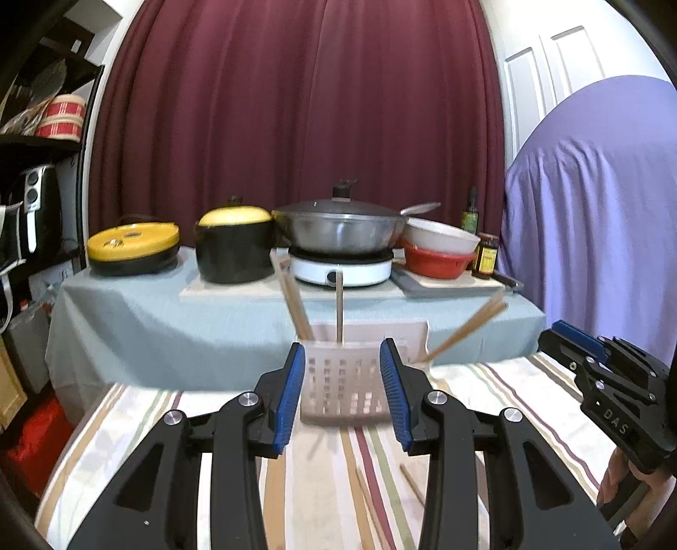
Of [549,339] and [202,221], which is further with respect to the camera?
[202,221]

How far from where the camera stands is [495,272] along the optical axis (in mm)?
719

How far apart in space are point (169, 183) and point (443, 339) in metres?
1.04

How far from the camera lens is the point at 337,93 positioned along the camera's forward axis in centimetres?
77.0

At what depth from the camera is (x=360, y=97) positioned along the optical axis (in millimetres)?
788

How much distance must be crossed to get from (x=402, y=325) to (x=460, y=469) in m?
0.33

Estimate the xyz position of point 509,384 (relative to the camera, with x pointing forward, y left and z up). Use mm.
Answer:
(414, -338, -202)

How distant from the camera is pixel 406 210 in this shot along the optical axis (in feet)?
2.36

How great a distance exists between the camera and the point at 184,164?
76.7 centimetres

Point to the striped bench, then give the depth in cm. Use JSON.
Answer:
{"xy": [486, 389], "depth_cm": 41.0}

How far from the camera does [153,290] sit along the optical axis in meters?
0.48

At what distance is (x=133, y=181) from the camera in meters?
0.73

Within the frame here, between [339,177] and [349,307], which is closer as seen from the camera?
[349,307]

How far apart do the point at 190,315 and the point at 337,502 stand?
0.43 m

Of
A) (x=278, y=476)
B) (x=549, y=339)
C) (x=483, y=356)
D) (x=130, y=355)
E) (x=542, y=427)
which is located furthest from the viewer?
(x=483, y=356)

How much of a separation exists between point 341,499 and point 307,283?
17.90 inches

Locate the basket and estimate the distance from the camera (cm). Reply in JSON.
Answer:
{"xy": [338, 380], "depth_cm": 31.8}

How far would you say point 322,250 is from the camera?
0.54m

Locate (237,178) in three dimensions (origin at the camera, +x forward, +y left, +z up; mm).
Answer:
(860, 391, 398)
